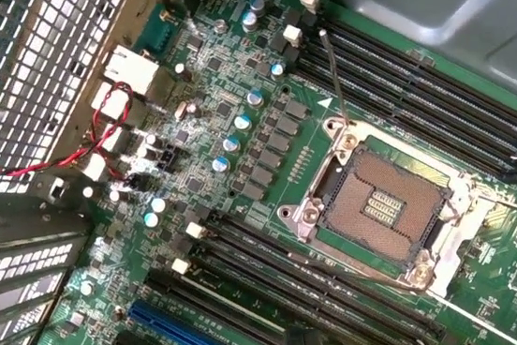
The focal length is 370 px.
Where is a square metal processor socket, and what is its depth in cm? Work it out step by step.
Pixel: (382, 207)
Edges: (338, 183), (430, 231)
Apparent size = √((430 − 338)² + (231 − 183)²) = 104 px
True size ≈ 5.8 cm
Distance = focal length × true size / apparent size = 370 × 5.8 / 104 = 20.6 cm
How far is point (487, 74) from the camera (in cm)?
20.2
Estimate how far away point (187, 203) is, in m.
0.213
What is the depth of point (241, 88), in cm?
21.1
